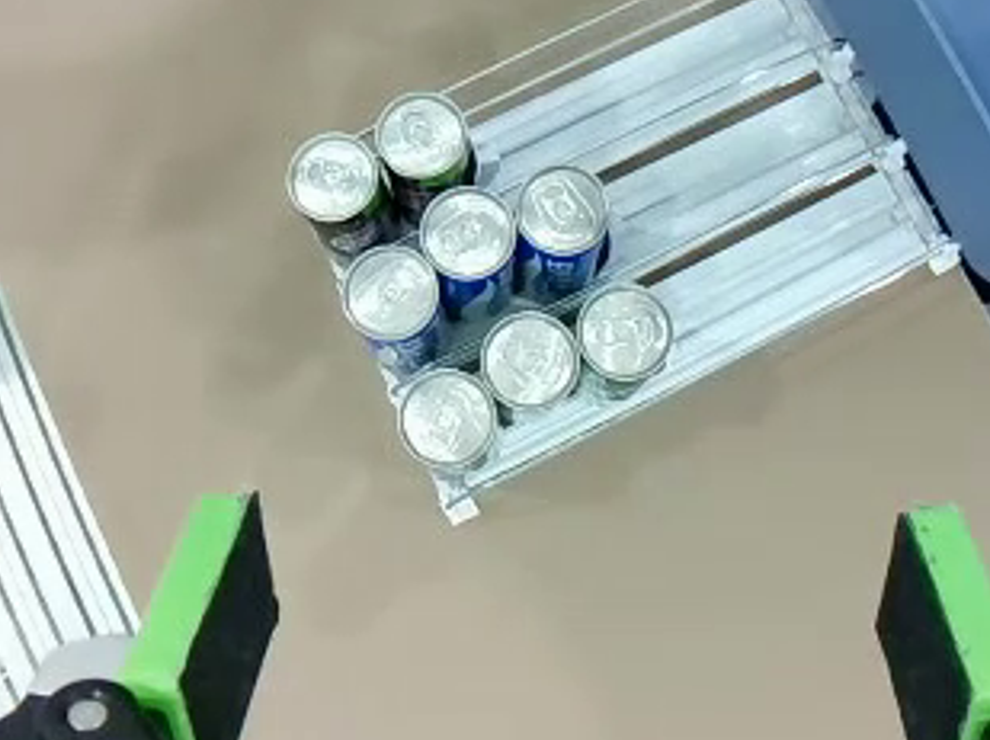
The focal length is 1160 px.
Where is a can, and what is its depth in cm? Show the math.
Pixel: (392, 289)
Opposite edges: (347, 312), (440, 312)
Size in pixels = 440 - 347 = 93 px
True size ≈ 5.0 cm
Depth = focal length × true size / size in pixels = 1160 × 5.0 / 93 = 62.4 cm
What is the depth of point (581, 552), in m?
0.706
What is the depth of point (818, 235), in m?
0.759
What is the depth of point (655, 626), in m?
0.695
